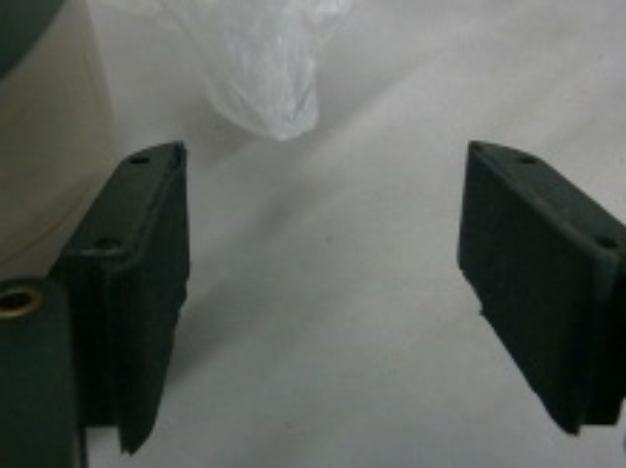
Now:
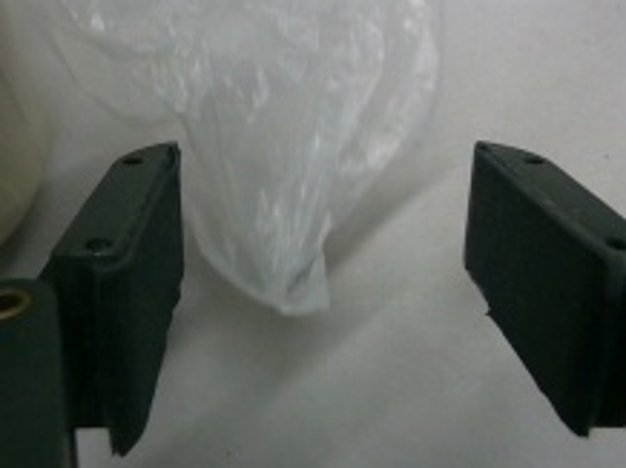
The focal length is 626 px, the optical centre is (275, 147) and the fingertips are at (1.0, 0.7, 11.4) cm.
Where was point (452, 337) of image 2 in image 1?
[446, 339]
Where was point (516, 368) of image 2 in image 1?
[507, 368]
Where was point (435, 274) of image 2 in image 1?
[428, 277]
